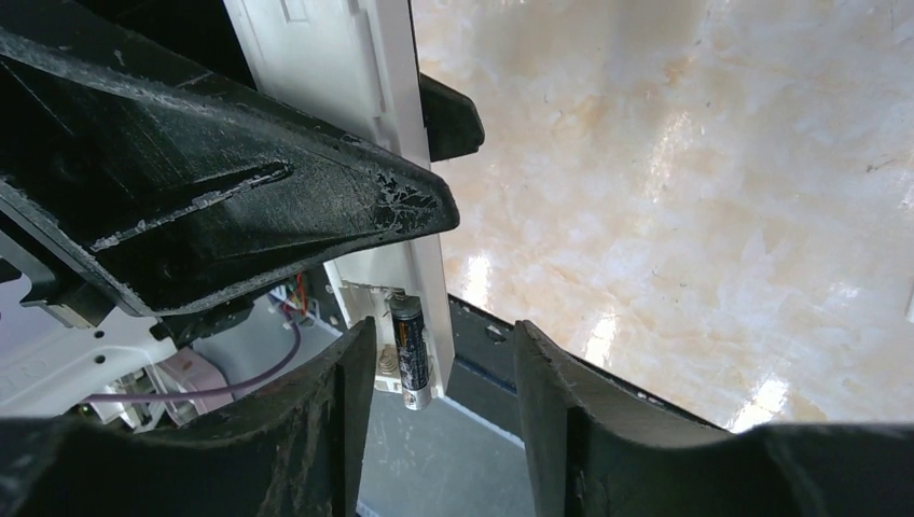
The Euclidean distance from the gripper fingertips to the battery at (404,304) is 2.0 centimeters.
